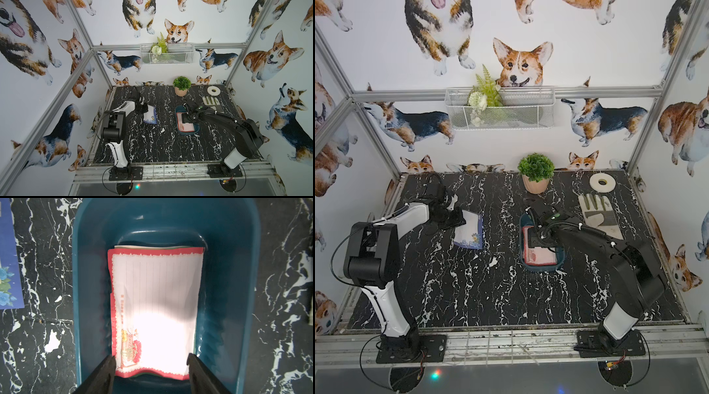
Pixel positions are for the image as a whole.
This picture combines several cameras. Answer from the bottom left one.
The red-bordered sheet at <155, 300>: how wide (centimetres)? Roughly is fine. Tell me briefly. A grasp on the red-bordered sheet at <155, 300> requires a jaw opening of about 12 centimetres.
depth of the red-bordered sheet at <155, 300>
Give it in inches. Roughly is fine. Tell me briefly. The red-bordered sheet at <155, 300> has a depth from the camera of 6 inches.
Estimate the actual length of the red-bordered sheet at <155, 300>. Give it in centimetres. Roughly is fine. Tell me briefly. At its longest, the red-bordered sheet at <155, 300> measures roughly 17 centimetres.
